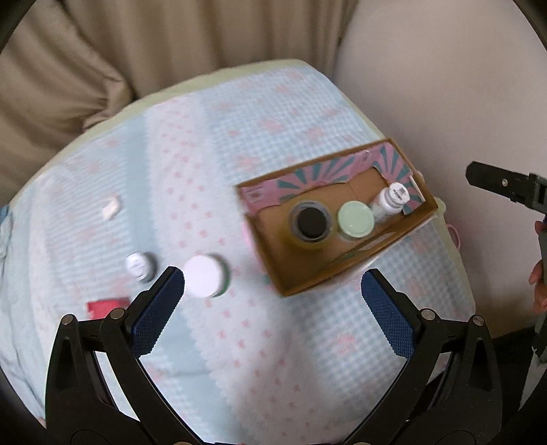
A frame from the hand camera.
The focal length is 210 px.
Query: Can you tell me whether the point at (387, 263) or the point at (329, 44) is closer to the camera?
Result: point at (387, 263)
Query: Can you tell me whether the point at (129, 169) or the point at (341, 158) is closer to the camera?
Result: point at (341, 158)
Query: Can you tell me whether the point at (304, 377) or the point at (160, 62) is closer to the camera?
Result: point at (304, 377)
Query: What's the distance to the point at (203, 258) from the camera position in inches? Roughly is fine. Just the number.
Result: 14
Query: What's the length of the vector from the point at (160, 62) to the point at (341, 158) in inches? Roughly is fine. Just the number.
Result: 27
